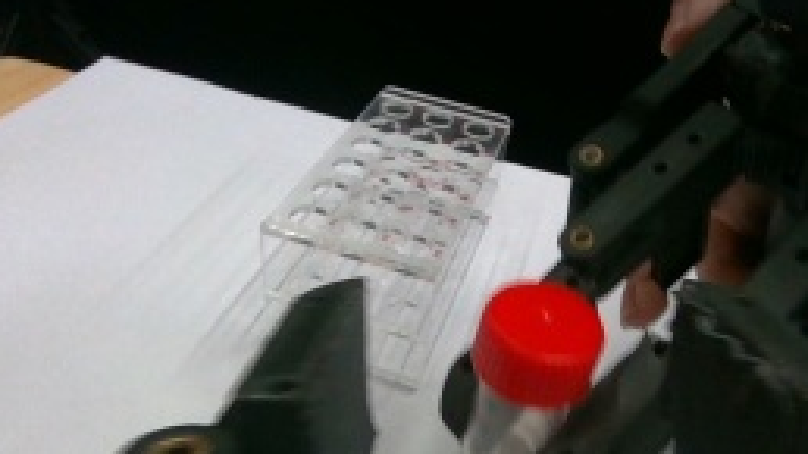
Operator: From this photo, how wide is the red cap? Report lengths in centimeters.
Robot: approximately 2.0 centimeters
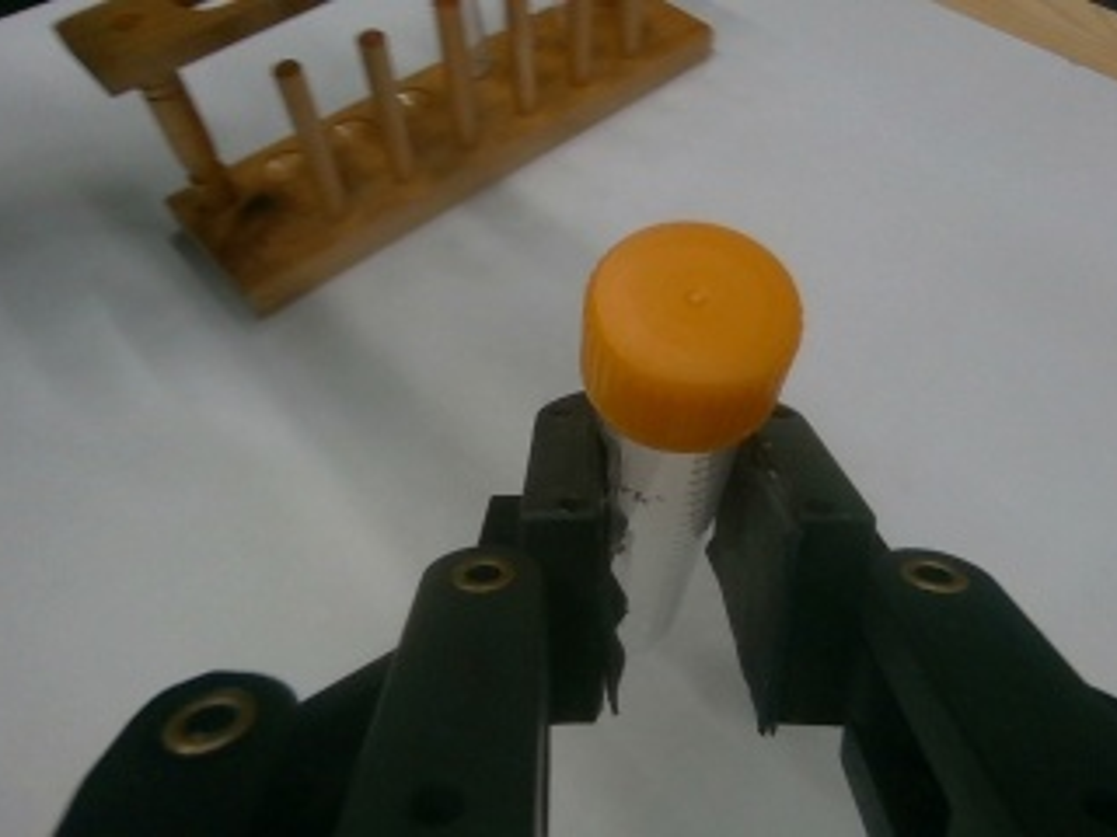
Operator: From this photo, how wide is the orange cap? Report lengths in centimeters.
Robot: approximately 1.6 centimeters
